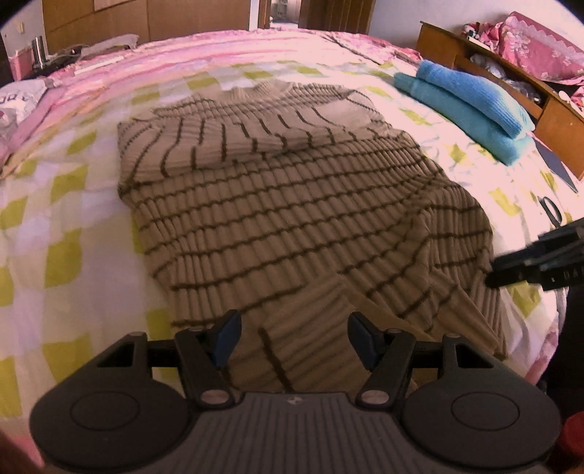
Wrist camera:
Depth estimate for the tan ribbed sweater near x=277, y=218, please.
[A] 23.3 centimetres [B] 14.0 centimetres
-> [A]
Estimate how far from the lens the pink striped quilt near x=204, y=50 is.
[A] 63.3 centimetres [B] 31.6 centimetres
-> [A]
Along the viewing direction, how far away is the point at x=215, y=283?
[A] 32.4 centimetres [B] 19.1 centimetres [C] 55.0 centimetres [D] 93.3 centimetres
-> [B]
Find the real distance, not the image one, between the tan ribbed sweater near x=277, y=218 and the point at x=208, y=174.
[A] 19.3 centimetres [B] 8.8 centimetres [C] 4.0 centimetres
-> [B]
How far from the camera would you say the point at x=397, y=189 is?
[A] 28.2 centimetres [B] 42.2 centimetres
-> [A]
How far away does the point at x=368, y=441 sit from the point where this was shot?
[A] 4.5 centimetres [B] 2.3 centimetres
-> [A]
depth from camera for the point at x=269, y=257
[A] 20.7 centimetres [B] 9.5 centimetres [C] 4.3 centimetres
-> [A]
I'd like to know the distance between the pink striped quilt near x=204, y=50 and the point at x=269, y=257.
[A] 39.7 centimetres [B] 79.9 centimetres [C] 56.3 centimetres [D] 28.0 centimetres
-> [B]
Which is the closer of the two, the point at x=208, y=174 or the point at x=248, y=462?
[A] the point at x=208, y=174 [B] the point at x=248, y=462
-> [B]
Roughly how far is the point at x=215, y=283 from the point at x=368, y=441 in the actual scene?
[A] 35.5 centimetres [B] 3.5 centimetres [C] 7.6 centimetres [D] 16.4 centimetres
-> [D]
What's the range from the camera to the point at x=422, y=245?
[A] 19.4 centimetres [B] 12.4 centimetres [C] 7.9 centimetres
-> [A]
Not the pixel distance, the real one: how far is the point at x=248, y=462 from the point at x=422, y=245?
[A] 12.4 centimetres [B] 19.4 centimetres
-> [B]
